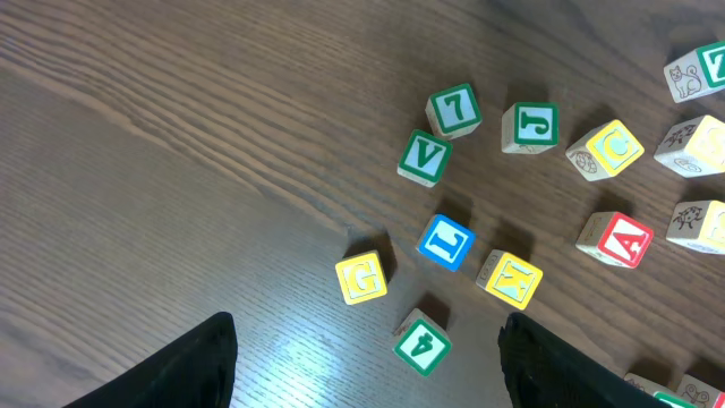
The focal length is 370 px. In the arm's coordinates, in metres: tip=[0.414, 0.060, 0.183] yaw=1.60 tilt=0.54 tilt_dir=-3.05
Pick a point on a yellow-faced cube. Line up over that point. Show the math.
Yellow-faced cube: pixel (360, 277)
Where the gripper would land: (371, 273)
Error right in the image ≈ -0.007 m
Error up in the image ≈ -0.003 m
Image right, in the arm's axes = (cos(yaw), sin(yaw)) = (cos(1.60), sin(1.60)) = (-0.029, 1.000)
Image up, in the arm's axes = (-sin(yaw), cos(yaw)) = (-1.000, -0.029)
Move = error right × image right + error up × image up = -0.007 × (-0.029, 1.000) + (-0.003) × (-1.000, -0.029) = (0.003, -0.007) m
Target = tip + move = (0.414, 0.060) + (0.003, -0.007) = (0.417, 0.053) m
Distance to move = √(0.003² + (-0.007)²) = 0.008 m
Lined up before the move (within 0.02 m)? 0.008 < 0.02, so yes
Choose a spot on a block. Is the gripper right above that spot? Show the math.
Block: pixel (607, 149)
Where the gripper would land: (371, 273)
Error right in the image ≈ 0.161 m
Error up in the image ≈ 0.087 m
Image right, in the arm's axes = (cos(yaw), sin(yaw)) = (cos(1.60), sin(1.60)) = (-0.029, 1.000)
Image up, in the arm's axes = (-sin(yaw), cos(yaw)) = (-1.000, -0.029)
Move = error right × image right + error up × image up = 0.161 × (-0.029, 1.000) + 0.087 × (-1.000, -0.029) = (-0.092, 0.158) m
Target = tip + move = (0.414, 0.060) + (-0.092, 0.158) = (0.322, 0.218) m
Distance to move = √((-0.092)² + 0.158²) = 0.183 m
Lined up (within 0.02 m)? 0.183 ≥ 0.02, so no
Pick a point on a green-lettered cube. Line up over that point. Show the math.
Green-lettered cube: pixel (424, 160)
Where the gripper would land: (371, 273)
Error right in the image ≈ 0.035 m
Error up in the image ≈ 0.079 m
Image right, in the arm's axes = (cos(yaw), sin(yaw)) = (cos(1.60), sin(1.60)) = (-0.029, 1.000)
Image up, in the arm's axes = (-sin(yaw), cos(yaw)) = (-1.000, -0.029)
Move = error right × image right + error up × image up = 0.035 × (-0.029, 1.000) + 0.079 × (-1.000, -0.029) = (-0.080, 0.033) m
Target = tip + move = (0.414, 0.060) + (-0.080, 0.033) = (0.334, 0.093) m
Distance to move = √((-0.080)² + 0.033²) = 0.087 m
Lined up before the move (within 0.02 m)? 0.087 ≥ 0.02, so no
